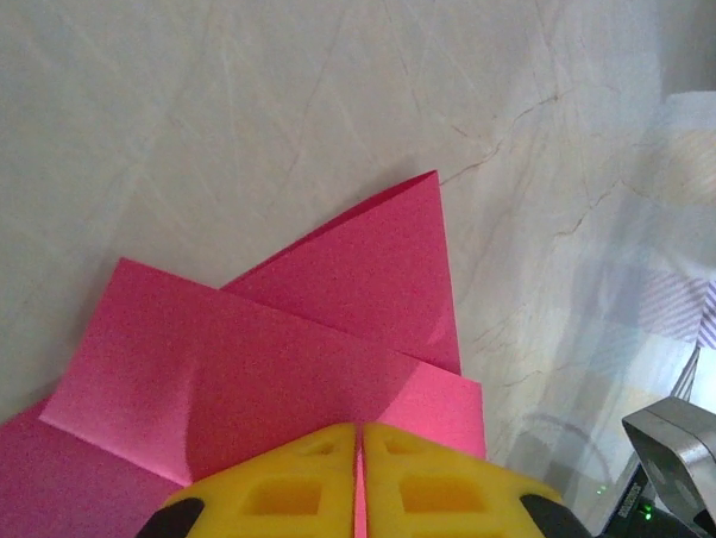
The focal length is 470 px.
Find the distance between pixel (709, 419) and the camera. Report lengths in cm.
16.6
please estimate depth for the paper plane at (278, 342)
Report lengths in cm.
7.3
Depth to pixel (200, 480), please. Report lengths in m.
0.068
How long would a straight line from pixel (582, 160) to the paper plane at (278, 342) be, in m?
0.137
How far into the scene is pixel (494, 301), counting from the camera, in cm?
13.4
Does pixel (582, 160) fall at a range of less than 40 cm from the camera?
Yes
